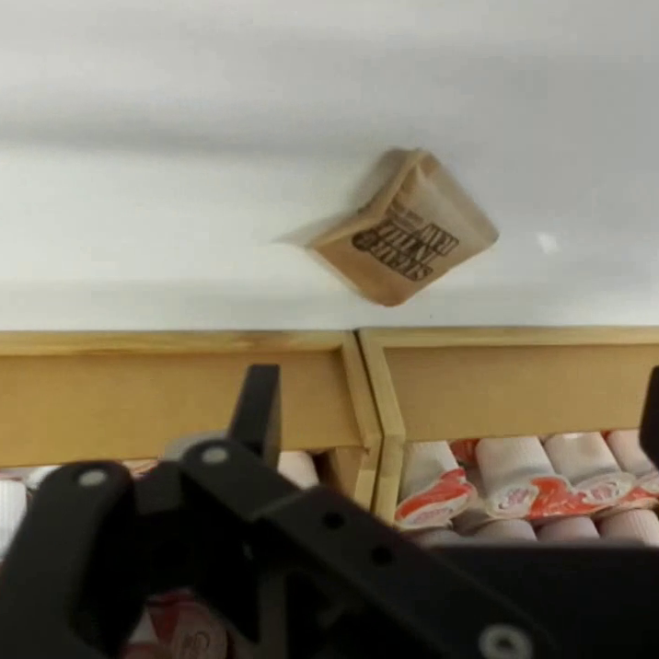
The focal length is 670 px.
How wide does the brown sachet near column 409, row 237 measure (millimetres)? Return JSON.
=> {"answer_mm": 50}
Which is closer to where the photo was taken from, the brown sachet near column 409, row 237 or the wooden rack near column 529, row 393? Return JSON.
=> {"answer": "brown sachet"}
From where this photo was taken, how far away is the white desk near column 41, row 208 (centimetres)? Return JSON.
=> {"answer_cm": 20}
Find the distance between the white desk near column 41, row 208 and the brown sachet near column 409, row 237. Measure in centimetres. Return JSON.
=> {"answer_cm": 11}
